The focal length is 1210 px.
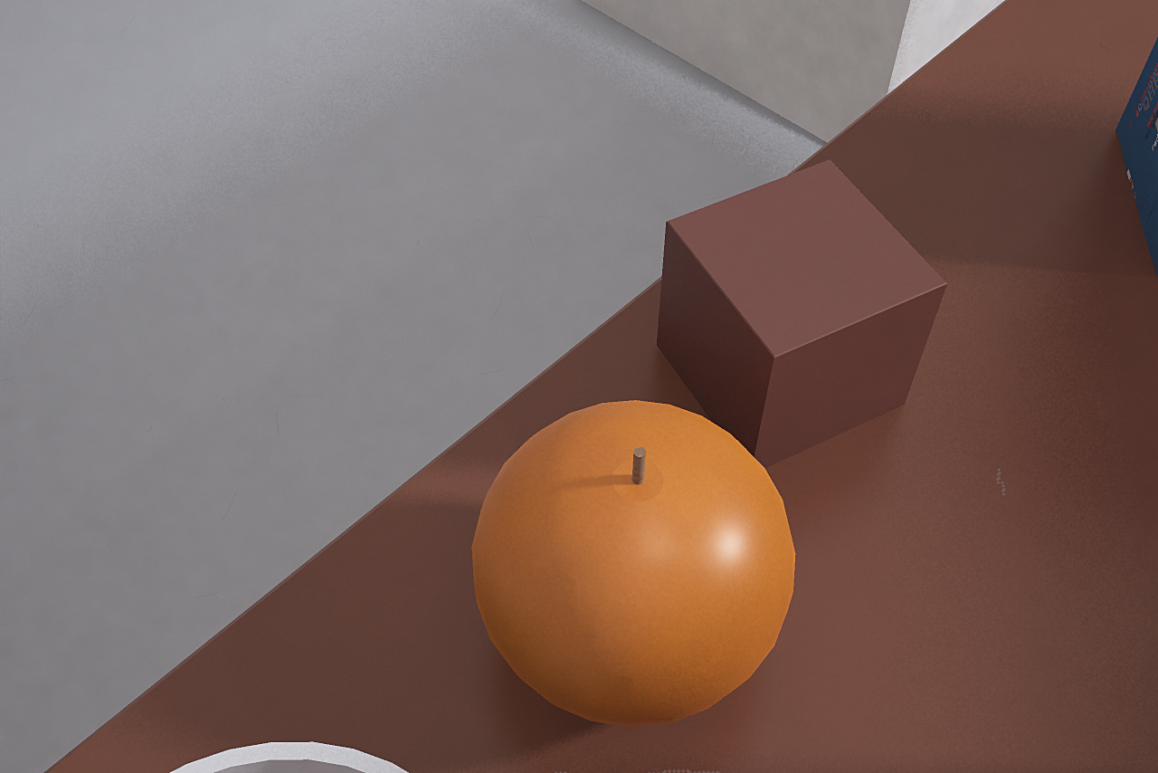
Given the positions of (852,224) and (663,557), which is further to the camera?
(852,224)

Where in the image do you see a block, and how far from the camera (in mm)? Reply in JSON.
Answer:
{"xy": [794, 311], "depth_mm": 297}

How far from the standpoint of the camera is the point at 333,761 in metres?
0.199

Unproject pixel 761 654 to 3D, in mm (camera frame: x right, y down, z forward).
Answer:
(39, 58, 260)

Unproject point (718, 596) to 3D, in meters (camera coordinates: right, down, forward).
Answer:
(0.028, 0.042, 0.244)

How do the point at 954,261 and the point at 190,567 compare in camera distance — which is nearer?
the point at 954,261

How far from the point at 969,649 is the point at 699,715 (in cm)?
7.0

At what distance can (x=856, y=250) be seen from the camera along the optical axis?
1.017 feet

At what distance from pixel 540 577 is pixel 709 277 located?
0.098 meters

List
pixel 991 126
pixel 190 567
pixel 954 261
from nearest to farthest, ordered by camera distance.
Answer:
1. pixel 954 261
2. pixel 991 126
3. pixel 190 567

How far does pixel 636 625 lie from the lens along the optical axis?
24.1cm

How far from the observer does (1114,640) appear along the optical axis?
0.300 m

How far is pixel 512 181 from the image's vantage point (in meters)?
1.441

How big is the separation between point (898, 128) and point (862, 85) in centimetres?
102.2

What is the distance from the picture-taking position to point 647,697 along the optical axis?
0.818 ft

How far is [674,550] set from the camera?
0.795 feet

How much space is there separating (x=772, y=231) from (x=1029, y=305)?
0.337 feet

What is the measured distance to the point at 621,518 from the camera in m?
0.245
